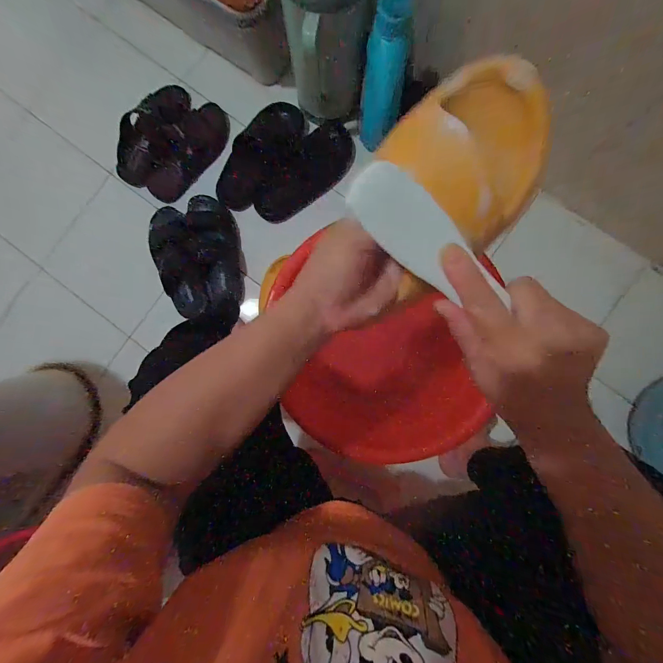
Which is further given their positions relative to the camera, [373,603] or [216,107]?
[216,107]

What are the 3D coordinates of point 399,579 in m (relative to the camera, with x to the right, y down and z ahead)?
(0.061, 0.225, 0.280)

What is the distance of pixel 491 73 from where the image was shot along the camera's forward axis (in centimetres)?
19.4

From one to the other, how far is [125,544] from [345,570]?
0.182 metres

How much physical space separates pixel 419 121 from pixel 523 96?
0.062 m

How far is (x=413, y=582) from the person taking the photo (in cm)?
28.0

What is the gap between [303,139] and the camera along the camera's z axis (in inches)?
30.30

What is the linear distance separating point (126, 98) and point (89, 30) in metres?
0.159

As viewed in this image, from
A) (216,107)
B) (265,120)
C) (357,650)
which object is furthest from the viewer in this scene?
(216,107)

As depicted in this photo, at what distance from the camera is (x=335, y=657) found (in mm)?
219

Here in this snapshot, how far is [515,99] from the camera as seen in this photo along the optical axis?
19.4cm

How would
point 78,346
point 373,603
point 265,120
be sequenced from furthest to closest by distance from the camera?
point 265,120
point 78,346
point 373,603

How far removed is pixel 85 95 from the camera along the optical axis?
92.2cm

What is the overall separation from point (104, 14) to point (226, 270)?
83.5 cm

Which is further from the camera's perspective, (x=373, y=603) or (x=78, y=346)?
(x=78, y=346)

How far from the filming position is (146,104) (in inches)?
30.31

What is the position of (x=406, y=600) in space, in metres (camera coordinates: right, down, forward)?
(0.064, 0.230, 0.264)

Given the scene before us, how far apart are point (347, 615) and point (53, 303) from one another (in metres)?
0.658

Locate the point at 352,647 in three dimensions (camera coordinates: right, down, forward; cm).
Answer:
(1.6, 23.4, 22.8)

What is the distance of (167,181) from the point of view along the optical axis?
813 mm

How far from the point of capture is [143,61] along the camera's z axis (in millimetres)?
937

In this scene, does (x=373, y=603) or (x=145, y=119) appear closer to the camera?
(x=373, y=603)

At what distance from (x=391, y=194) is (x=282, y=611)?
302 mm
